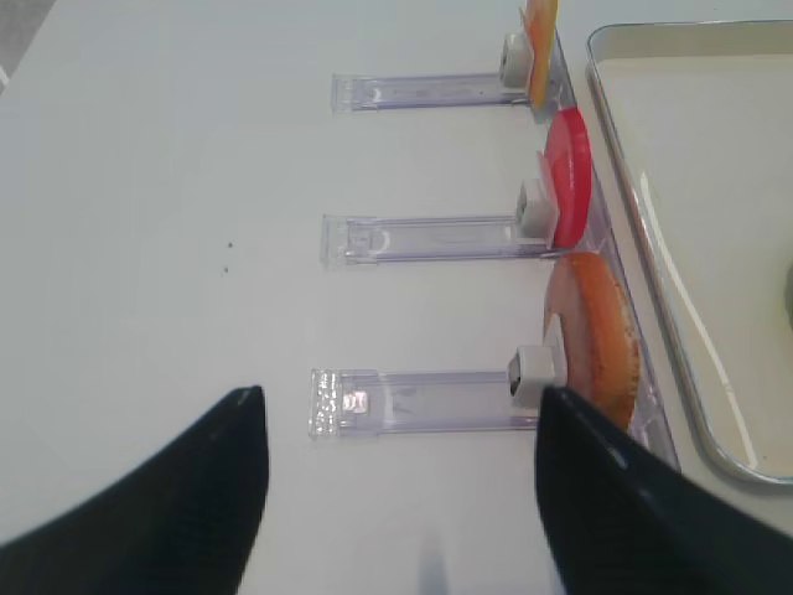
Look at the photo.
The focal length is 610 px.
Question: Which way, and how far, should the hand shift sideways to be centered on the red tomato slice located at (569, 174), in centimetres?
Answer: 9.6 cm right.

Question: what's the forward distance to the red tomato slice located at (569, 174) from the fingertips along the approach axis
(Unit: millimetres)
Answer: 229 mm.

